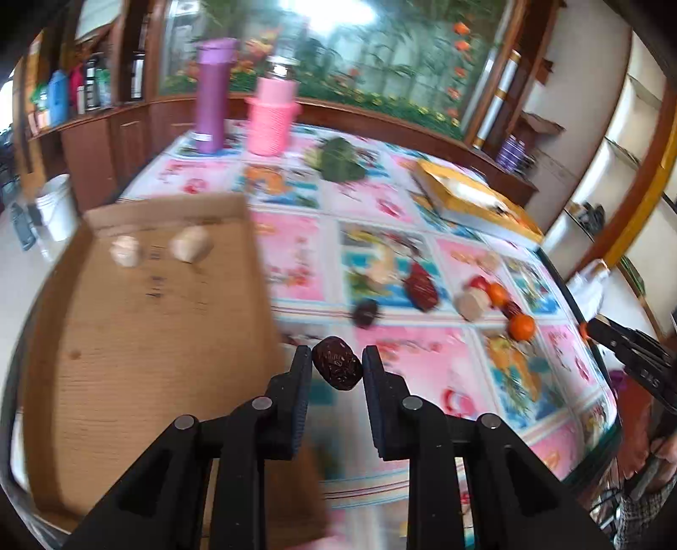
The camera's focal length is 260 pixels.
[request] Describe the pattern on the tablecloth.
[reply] Colorful squares with fruit and floral pictures
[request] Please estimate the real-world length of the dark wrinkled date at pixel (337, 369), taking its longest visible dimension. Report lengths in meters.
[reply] Around 0.028 m.
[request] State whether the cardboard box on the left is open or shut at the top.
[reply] The cardboard box is open at the top.
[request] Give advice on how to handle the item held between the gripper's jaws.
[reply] Hold it with light, steady pressure so it is neither crushed nor dropped.
